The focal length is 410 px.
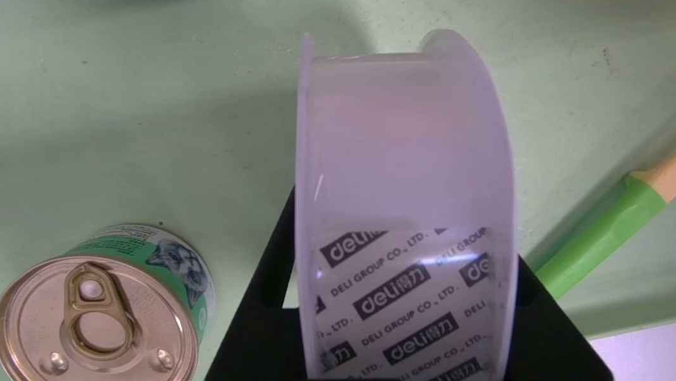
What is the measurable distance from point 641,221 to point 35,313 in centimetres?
22.0

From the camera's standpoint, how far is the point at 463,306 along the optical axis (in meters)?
0.065

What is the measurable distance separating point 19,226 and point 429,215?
172mm

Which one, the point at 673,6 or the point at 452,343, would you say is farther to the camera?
the point at 673,6

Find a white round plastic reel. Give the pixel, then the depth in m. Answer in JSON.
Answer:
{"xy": [405, 174], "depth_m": 0.067}

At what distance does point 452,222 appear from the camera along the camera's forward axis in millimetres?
65

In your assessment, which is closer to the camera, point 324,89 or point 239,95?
point 324,89

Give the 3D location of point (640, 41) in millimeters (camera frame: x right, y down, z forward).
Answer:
(113, -55, 150)

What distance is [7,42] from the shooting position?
14.5 cm

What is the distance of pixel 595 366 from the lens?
62 millimetres

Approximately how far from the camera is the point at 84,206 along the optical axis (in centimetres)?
16.1

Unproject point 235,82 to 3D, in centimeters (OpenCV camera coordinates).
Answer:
(-3.7, -3.9, 15.0)

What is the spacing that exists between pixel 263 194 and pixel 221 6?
0.226ft

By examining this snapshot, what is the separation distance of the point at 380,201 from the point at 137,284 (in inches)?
4.05

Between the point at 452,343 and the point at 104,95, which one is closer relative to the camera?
the point at 452,343

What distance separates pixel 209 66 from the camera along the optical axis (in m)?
0.149

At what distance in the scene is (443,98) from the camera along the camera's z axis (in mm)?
75

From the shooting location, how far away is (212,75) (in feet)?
0.491
